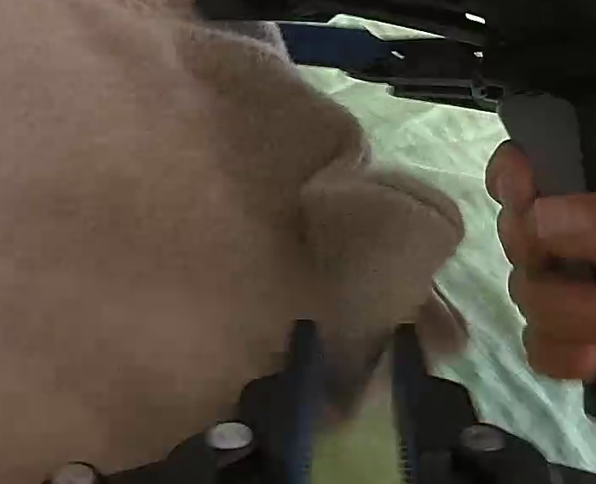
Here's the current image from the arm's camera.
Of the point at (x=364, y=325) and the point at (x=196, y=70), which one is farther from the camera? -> That would be the point at (x=196, y=70).
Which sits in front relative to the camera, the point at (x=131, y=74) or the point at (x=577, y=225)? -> the point at (x=577, y=225)
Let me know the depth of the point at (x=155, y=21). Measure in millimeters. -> 164 mm, roughly.
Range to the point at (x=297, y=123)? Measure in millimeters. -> Estimated at 159 mm.
